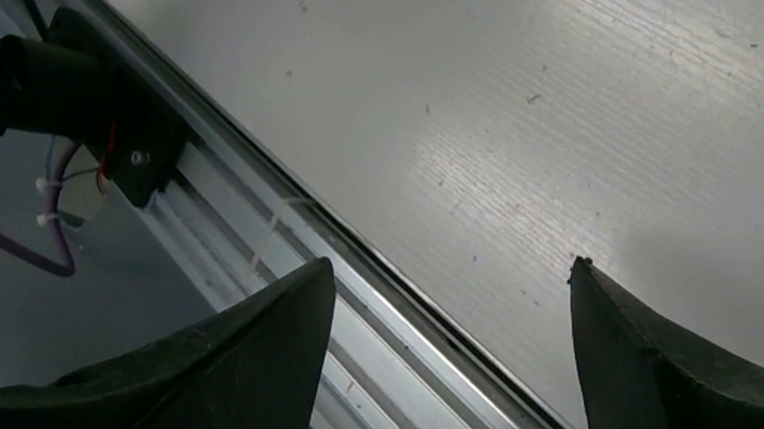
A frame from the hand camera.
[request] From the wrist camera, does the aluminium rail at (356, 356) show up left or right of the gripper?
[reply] Left
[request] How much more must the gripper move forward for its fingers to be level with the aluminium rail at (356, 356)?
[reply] 5.5 centimetres
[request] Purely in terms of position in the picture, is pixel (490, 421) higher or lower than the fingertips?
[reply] Lower
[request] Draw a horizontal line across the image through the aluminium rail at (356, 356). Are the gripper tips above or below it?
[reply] Above
